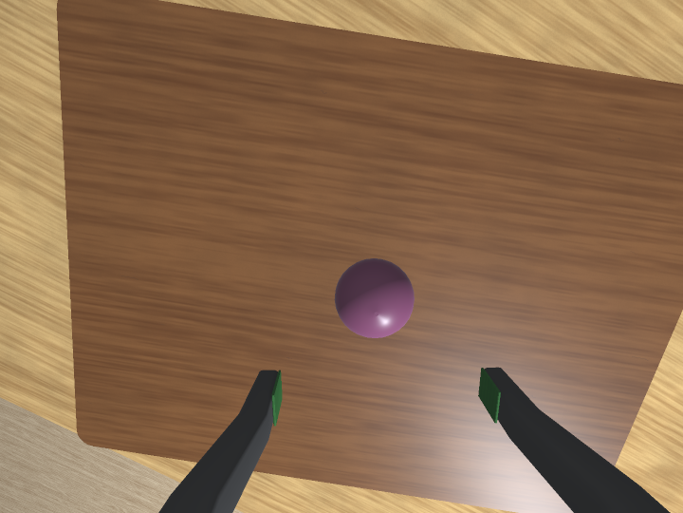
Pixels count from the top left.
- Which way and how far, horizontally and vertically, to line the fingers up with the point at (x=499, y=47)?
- Just 90 mm to the right and 170 mm up.
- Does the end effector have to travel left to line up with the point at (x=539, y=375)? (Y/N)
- N.
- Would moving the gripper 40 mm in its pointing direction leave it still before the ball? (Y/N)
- Y.
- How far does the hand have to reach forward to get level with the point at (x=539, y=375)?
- 122 mm along the approach axis.
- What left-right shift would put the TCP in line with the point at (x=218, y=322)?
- 118 mm to the left, roughly.
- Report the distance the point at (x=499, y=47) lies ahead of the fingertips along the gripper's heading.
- Still 125 mm.
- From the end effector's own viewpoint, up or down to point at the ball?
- Looks like up.
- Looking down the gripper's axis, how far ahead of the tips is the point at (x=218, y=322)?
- I'd say 135 mm.
